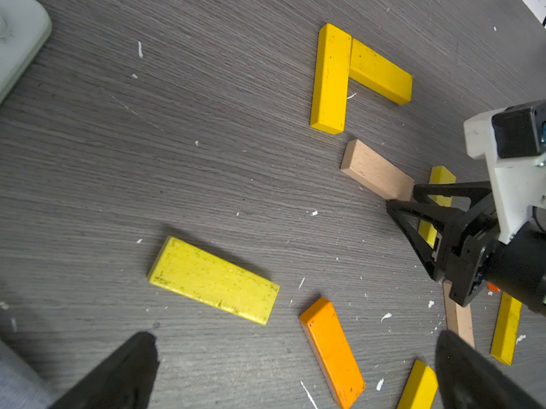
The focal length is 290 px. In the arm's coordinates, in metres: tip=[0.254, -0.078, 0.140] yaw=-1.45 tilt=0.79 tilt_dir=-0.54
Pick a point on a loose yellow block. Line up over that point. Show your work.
Loose yellow block: at (214, 281)
Spot straight below the gripper: (199, 288)
Gap right in the picture ≈ 0.010 m
Gap up in the picture ≈ 0.004 m
Picture right, in the arm's axes = (cos(yaw), sin(yaw)) = (cos(-1.45), sin(-1.45)) = (0.121, -0.993)
Picture up, in the arm's axes = (-sin(yaw), cos(yaw)) = (0.993, 0.121)
Move = gap right * picture right + gap up * picture up = 0.010 * (0.121, -0.993) + 0.004 * (0.993, 0.121) = (0.005, -0.009) m
Goal = tip + move = (0.254, -0.078) + (0.005, -0.009) = (0.259, -0.087) m
Distance to move = sqrt(0.005^2 + (-0.009)^2) = 0.010 m
Already lined up (within 0.02 m)? 0.010 < 0.02, so yes
